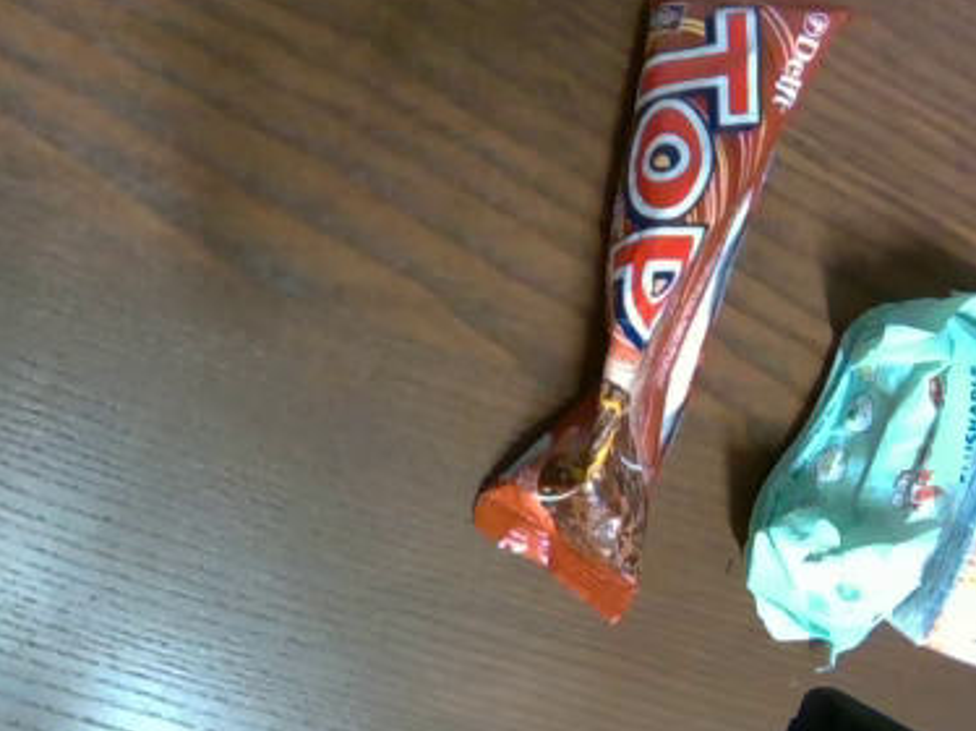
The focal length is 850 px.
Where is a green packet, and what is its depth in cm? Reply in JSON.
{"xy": [854, 507], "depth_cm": 24.0}
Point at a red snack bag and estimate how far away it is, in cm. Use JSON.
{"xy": [739, 37], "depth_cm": 20.9}
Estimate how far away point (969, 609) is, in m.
0.253
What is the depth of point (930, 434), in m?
0.231
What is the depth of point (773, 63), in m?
0.208
